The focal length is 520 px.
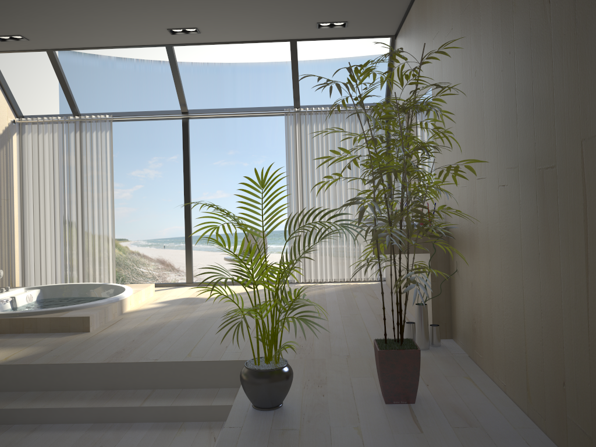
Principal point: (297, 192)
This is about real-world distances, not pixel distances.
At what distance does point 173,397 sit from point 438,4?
10.4ft

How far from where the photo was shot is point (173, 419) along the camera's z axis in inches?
117

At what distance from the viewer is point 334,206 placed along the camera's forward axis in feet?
20.1

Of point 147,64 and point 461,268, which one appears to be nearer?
point 461,268

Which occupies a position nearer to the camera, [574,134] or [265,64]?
[574,134]

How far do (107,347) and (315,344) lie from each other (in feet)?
4.80

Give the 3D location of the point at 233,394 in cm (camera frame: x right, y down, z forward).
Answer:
(-39, 123, 313)

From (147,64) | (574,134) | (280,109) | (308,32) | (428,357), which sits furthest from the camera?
(147,64)

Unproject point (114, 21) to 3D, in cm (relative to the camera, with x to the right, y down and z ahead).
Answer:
(-175, -163, 490)

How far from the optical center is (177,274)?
16.1 m

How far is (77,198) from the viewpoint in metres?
6.20

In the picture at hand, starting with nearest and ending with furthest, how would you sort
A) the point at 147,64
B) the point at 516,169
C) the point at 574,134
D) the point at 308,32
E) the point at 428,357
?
1. the point at 574,134
2. the point at 516,169
3. the point at 428,357
4. the point at 308,32
5. the point at 147,64

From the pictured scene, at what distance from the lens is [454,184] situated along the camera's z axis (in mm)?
3399

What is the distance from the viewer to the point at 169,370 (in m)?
3.25

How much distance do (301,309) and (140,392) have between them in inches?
71.5

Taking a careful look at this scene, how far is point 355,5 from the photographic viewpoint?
4.68 m

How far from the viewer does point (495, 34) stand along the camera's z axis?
101 inches

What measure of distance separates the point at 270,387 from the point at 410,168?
1223 mm

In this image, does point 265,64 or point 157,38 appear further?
point 265,64

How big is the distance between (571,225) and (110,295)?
4.84 m

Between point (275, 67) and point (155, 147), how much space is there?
15.0 feet

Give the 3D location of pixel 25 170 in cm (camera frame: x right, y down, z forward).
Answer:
(-332, -26, 627)

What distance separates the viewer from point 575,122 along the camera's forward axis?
181 cm
